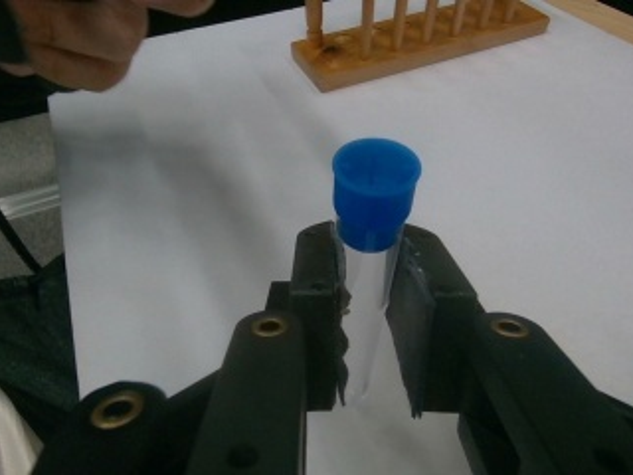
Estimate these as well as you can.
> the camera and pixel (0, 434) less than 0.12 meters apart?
no
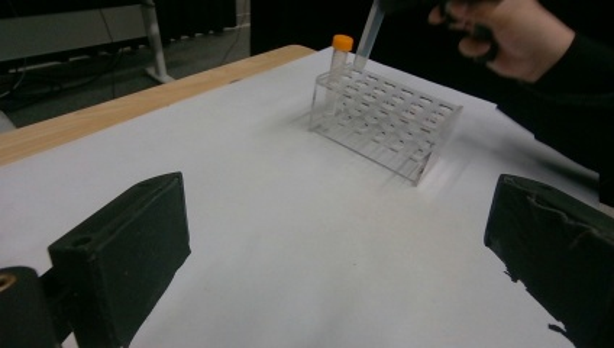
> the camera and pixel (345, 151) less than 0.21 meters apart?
no
